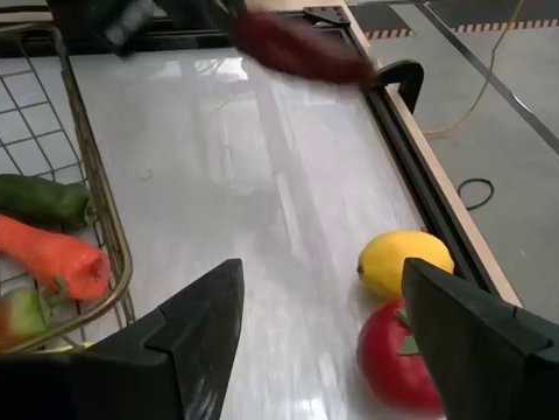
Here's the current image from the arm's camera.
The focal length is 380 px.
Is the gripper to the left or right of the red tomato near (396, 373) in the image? left
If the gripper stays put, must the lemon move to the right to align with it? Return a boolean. false
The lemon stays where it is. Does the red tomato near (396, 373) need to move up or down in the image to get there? up
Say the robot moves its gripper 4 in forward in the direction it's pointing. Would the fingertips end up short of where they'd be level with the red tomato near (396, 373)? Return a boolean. false
